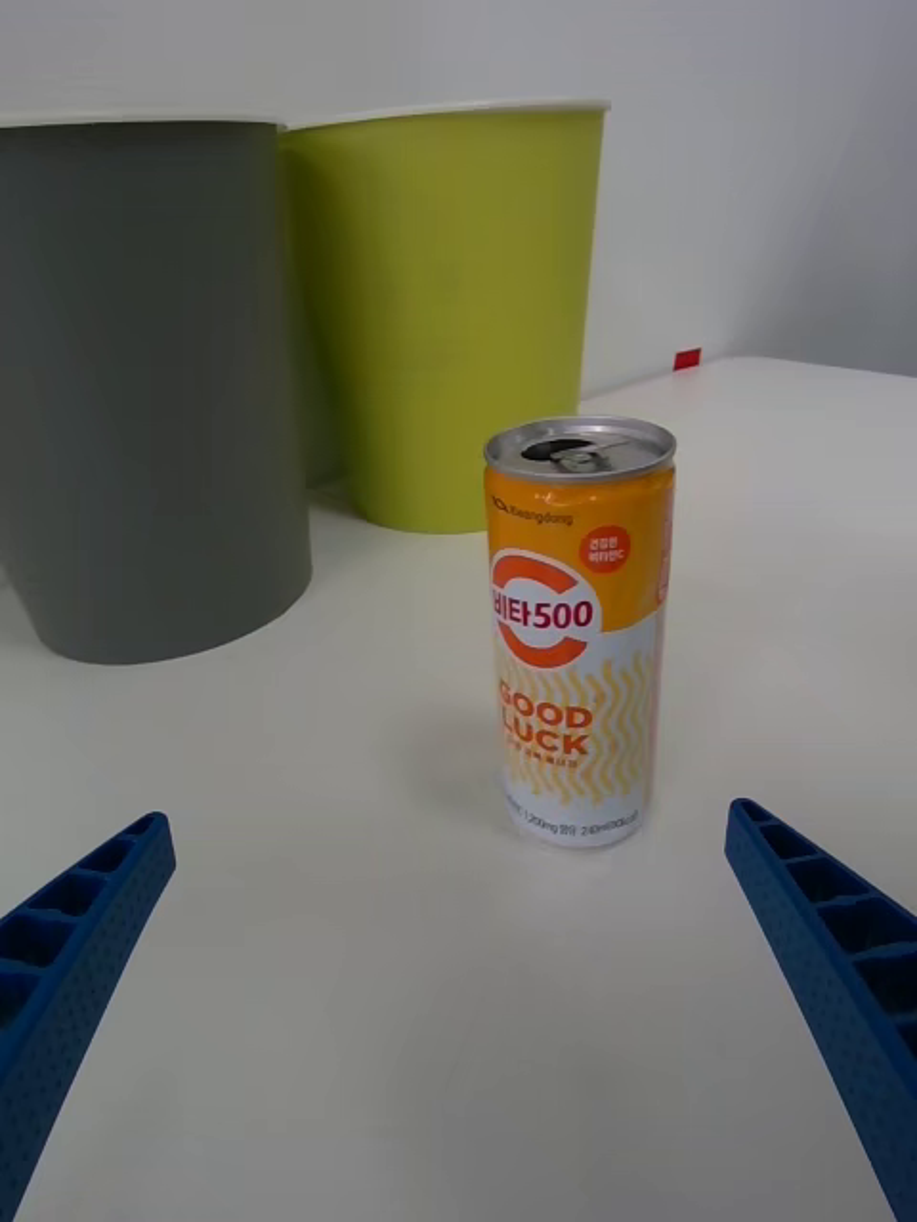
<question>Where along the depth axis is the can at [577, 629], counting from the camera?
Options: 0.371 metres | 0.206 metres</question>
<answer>0.206 metres</answer>
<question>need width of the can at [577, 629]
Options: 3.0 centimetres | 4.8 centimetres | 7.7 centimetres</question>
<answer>4.8 centimetres</answer>
